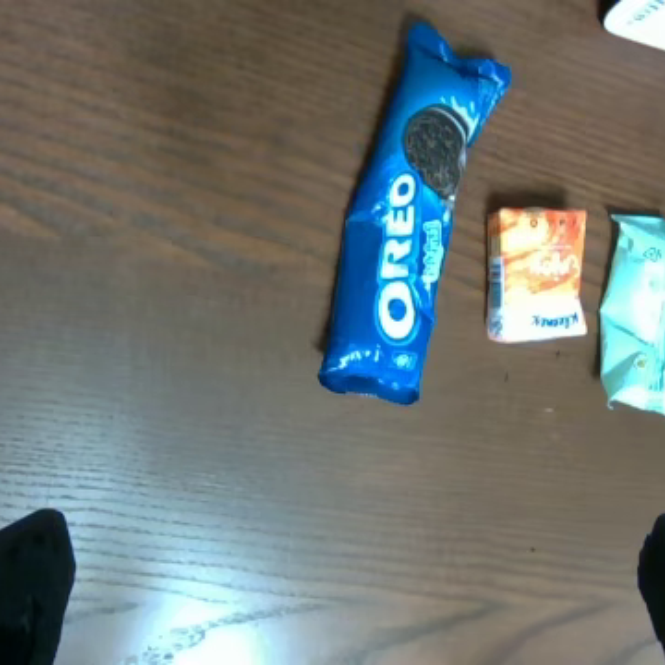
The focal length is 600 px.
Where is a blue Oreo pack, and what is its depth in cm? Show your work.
Position in the image: (449, 93)
Opposite edges: (357, 392), (455, 56)
Apparent size = √((455 - 357)² + (392 - 56)²) = 350 px
Real size ≈ 18.5 cm
Depth = focal length × real size / apparent size = 600 × 18.5 / 350 = 31.7 cm
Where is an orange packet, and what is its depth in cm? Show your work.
Position in the image: (536, 237)
Opposite edges: (534, 209), (536, 338)
Apparent size = √((536 - 534)² + (338 - 209)²) = 129 px
Real size ≈ 7.2 cm
Depth = focal length × real size / apparent size = 600 × 7.2 / 129 = 33.5 cm
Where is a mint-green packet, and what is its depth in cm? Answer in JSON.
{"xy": [654, 311], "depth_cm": 36.0}
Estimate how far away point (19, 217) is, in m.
0.285
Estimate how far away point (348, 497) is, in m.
0.344
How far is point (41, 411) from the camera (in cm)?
29.5
